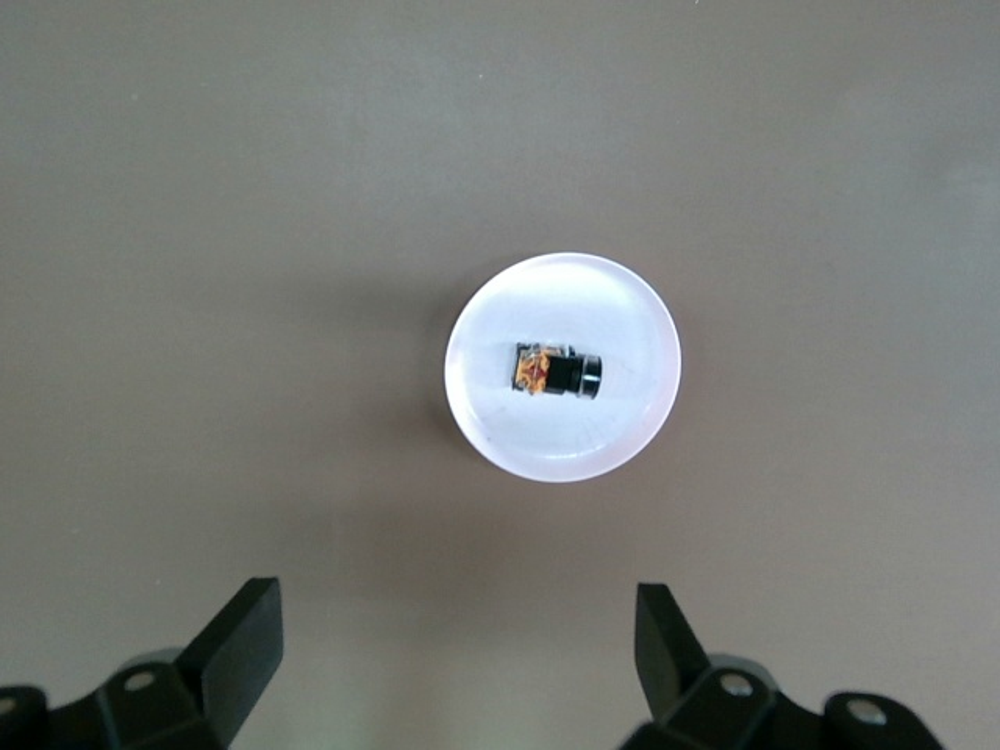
The physical width of the tiny black orange-ended switch @ [547, 367] comes out to 3.6 centimeters.
In real life, the tiny black orange-ended switch @ [547, 367] is about 6.6 centimeters long.
For the plate @ [578, 300], the width is 18.4 centimeters.
